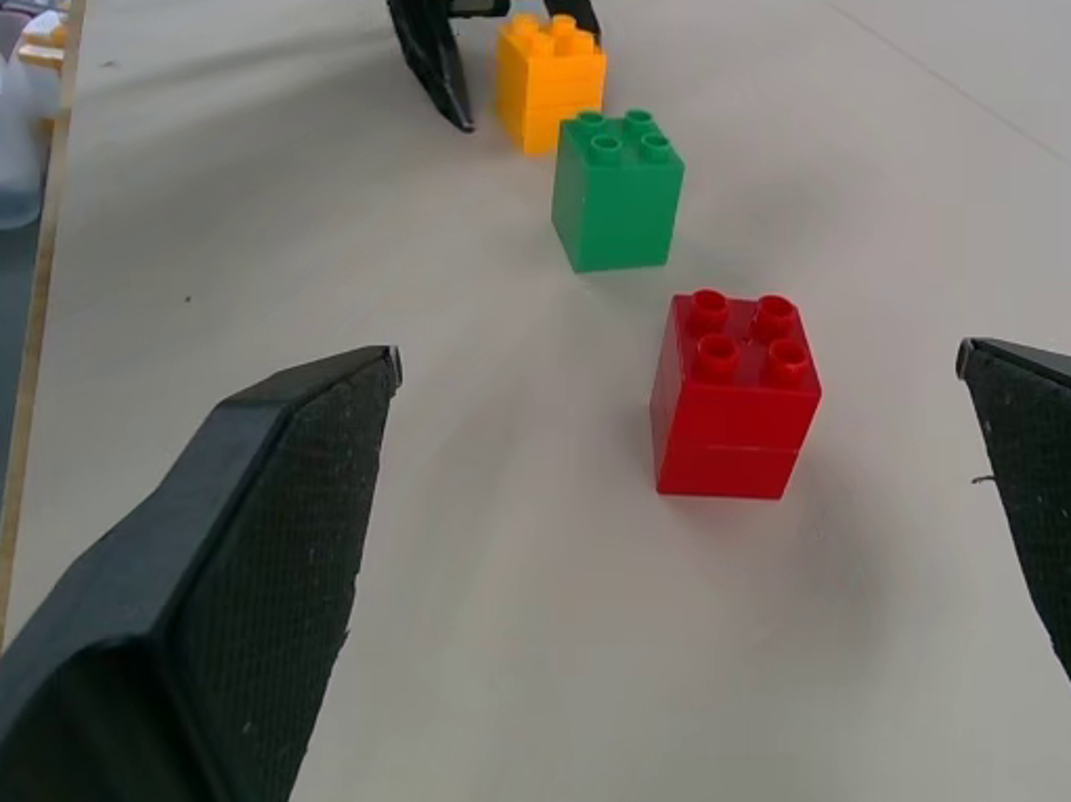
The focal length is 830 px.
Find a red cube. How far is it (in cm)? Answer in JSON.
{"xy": [736, 394], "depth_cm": 17.7}
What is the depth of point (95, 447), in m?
0.183
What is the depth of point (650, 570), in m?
0.178
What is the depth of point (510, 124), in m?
0.314
